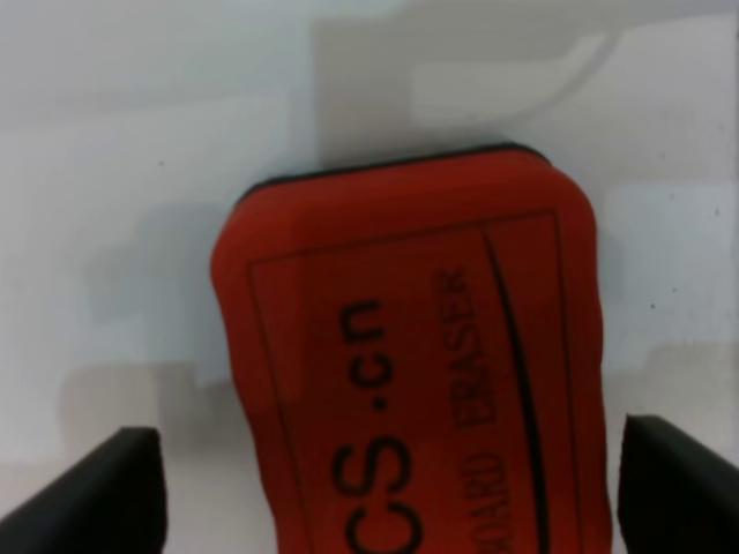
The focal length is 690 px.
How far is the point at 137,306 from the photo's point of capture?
125 mm

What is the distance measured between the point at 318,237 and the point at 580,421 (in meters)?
0.051

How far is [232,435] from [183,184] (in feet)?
0.160

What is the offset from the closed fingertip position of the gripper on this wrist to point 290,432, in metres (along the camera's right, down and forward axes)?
(-0.017, -0.007, -0.009)

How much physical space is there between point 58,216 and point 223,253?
36 millimetres

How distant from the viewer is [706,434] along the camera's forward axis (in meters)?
0.138

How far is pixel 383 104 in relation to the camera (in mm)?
116

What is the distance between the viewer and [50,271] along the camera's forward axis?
0.402 ft

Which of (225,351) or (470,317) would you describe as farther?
(225,351)

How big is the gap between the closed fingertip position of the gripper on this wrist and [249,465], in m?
0.032

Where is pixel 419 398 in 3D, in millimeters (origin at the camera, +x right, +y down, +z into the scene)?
(8, 18, 110)

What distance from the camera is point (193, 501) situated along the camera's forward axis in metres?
0.138

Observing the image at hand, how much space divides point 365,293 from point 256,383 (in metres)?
0.022

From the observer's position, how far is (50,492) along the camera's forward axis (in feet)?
0.308

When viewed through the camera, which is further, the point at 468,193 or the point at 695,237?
the point at 695,237

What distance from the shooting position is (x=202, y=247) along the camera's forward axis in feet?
0.401

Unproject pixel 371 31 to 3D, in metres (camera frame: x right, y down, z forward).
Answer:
(0.001, -0.040, 0.113)

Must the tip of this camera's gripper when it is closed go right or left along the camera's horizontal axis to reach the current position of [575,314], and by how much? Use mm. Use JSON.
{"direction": "right", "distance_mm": 27}

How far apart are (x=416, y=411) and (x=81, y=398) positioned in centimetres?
6.4

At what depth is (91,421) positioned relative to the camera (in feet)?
0.432

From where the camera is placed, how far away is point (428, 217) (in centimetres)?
10.2

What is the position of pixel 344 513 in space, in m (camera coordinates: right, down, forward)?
(-0.004, 0.038, 0.116)

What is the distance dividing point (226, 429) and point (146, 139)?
55 mm

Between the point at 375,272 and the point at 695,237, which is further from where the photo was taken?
the point at 695,237
